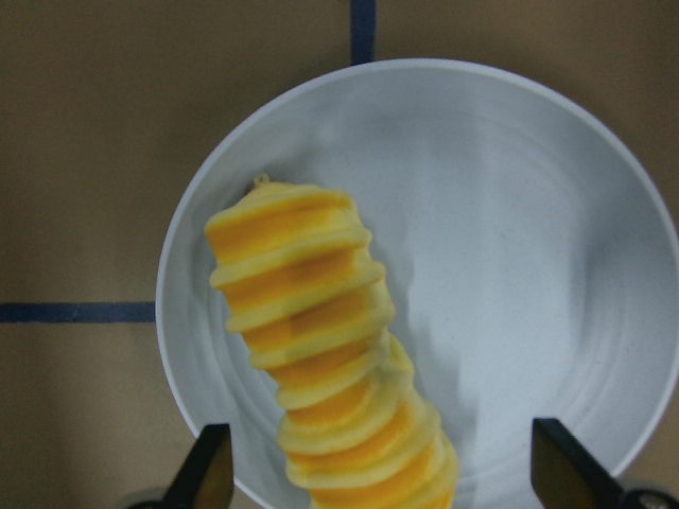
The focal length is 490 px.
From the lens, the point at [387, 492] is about 180 mm away.
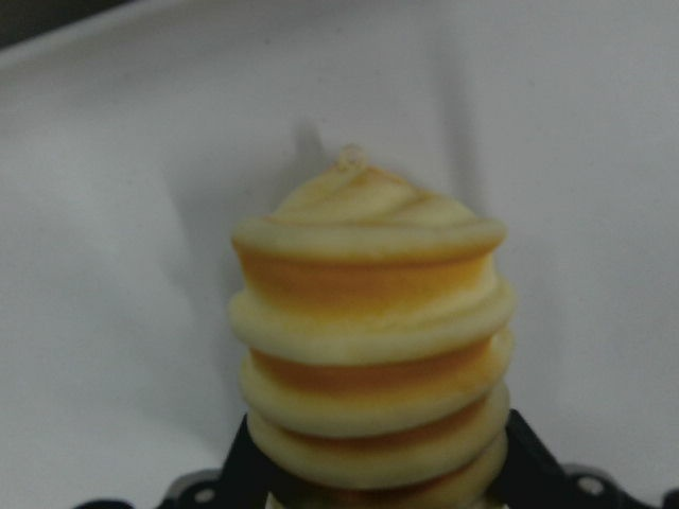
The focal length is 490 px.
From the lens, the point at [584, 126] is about 120 mm away.
